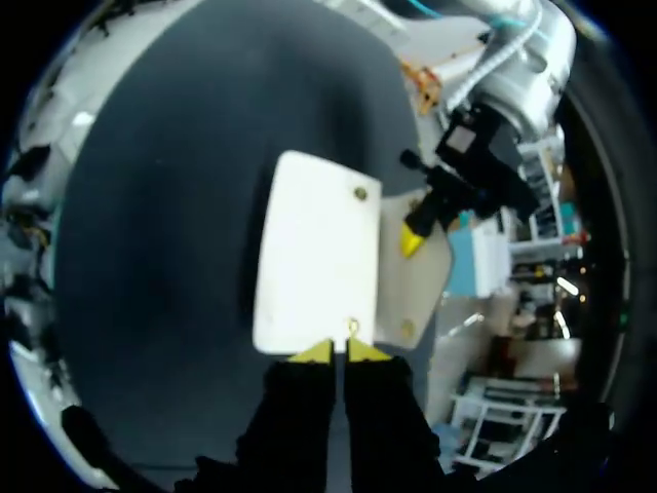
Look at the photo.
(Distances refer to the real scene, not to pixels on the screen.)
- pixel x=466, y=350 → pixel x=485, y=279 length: 1.948 m
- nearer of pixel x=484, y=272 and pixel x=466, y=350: Pixel x=484, y=272
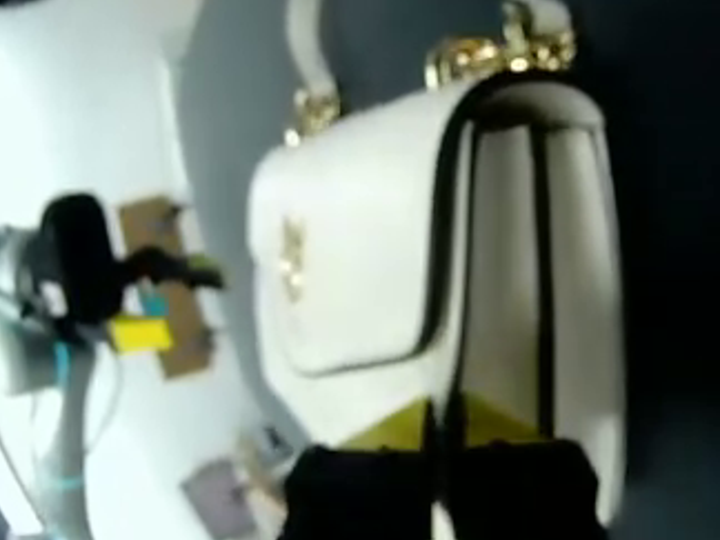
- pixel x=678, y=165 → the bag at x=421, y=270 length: 0.068 m
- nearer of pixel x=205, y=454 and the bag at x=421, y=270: The bag at x=421, y=270
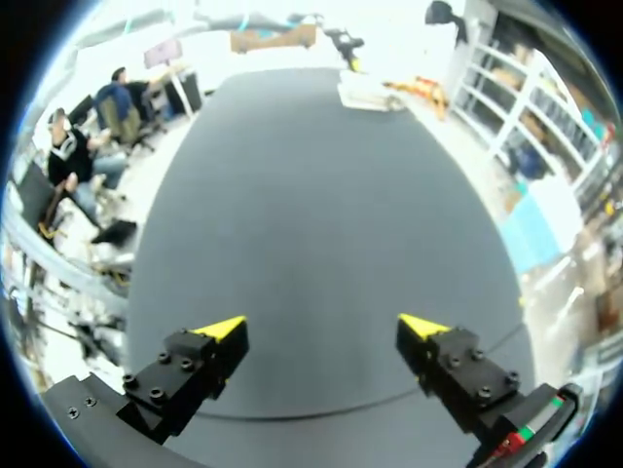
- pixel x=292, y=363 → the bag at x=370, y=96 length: 0.746 m
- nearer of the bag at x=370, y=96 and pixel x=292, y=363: Pixel x=292, y=363
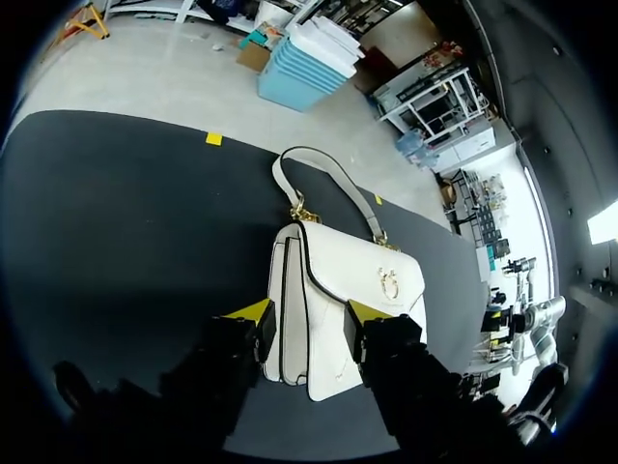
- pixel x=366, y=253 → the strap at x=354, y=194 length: 0.139 m
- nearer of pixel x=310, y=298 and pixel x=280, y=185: Pixel x=310, y=298
